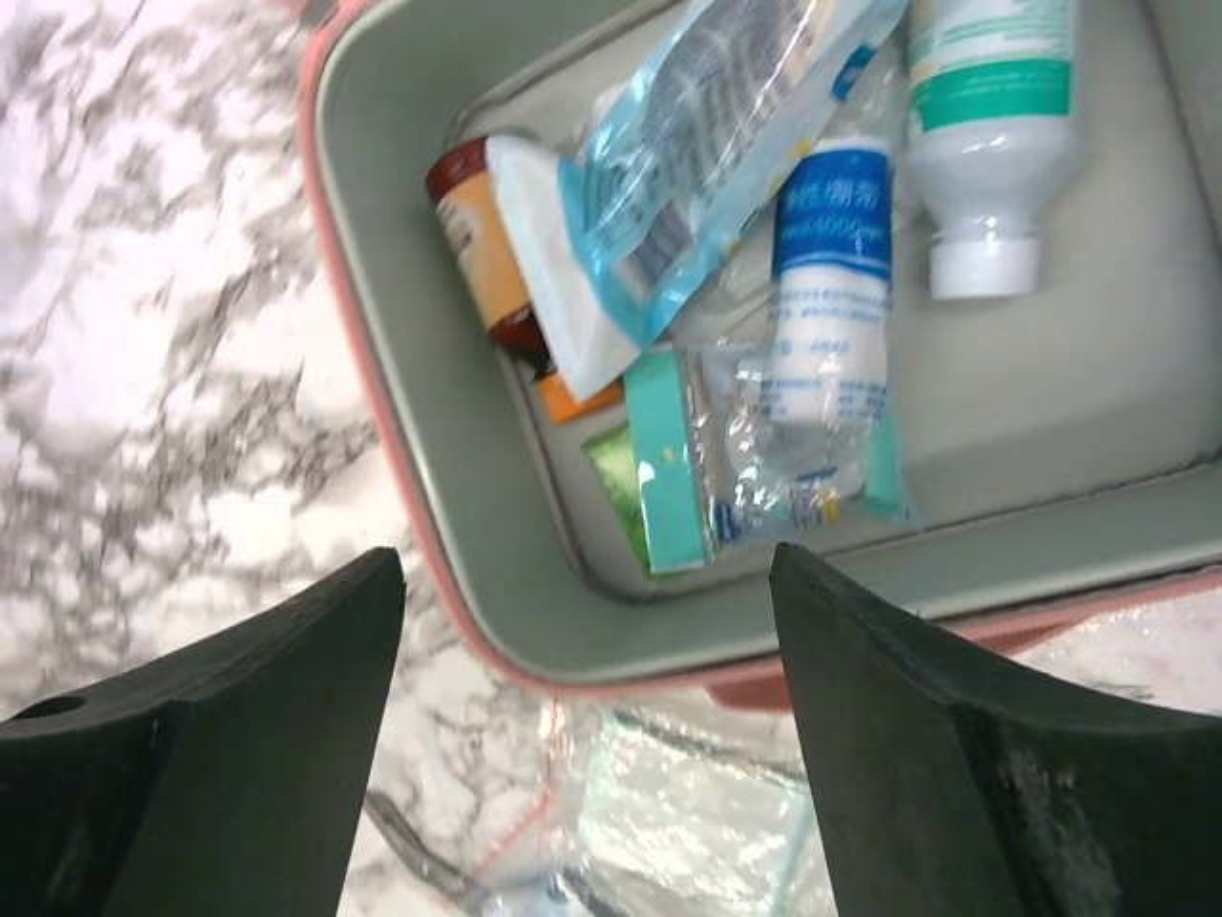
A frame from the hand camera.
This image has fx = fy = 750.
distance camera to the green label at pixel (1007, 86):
19 centimeters
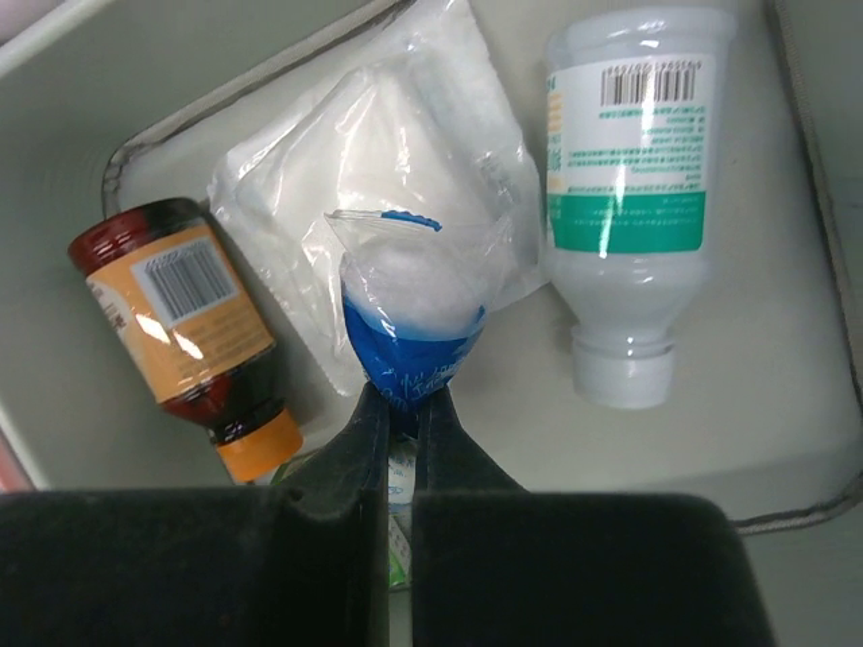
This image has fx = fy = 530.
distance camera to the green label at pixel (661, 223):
13 centimeters
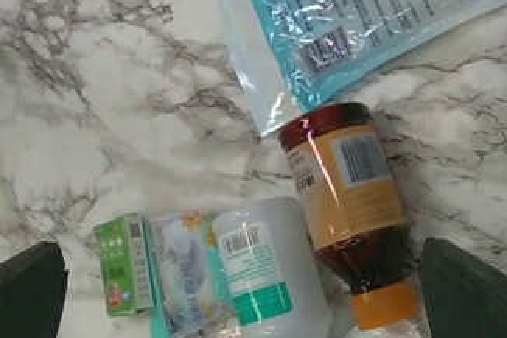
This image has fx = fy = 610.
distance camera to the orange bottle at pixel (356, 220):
26 centimeters
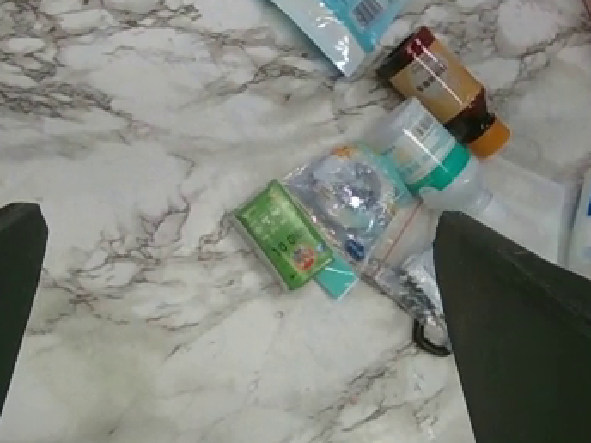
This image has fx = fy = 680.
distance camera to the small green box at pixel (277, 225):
40 centimeters
